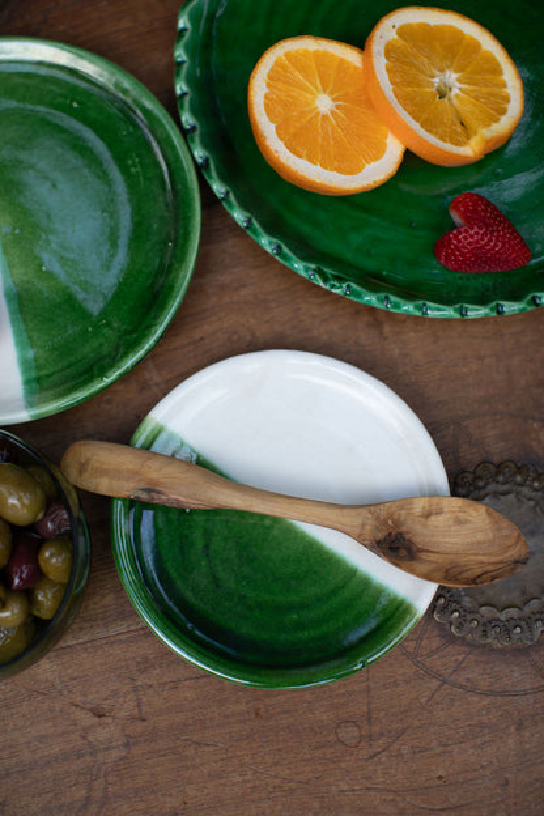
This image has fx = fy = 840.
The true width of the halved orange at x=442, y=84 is 7.6 cm.
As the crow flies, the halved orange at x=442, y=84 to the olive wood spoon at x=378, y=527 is 19.4 cm.
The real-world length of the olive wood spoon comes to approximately 20.0 cm.
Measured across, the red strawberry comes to 3.1 cm.
